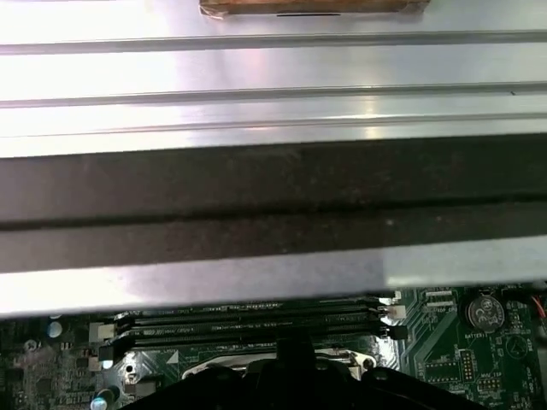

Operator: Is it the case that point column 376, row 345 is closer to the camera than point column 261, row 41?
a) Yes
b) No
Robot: a
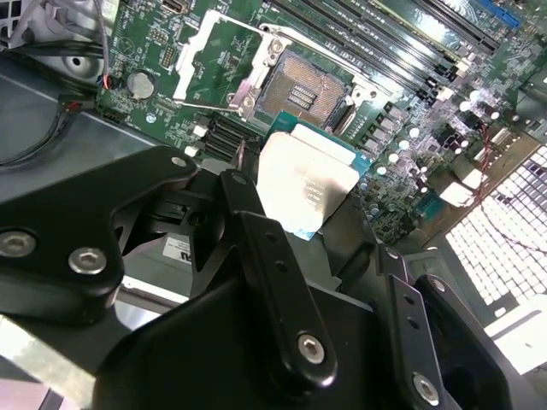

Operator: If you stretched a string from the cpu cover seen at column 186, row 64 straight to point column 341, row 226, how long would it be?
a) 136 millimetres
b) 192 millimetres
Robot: a
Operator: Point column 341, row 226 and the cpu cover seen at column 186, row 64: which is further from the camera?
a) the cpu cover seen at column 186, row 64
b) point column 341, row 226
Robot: a
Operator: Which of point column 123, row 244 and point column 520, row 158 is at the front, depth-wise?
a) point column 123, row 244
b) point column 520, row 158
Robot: a
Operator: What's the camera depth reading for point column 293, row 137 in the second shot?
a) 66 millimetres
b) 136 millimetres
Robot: b
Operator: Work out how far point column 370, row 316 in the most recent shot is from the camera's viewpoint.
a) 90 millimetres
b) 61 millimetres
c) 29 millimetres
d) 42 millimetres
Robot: a
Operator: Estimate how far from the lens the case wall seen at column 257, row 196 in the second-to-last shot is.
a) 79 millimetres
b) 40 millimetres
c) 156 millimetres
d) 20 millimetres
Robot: b
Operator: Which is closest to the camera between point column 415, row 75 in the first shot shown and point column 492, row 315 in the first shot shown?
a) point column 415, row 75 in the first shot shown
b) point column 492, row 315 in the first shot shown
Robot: b
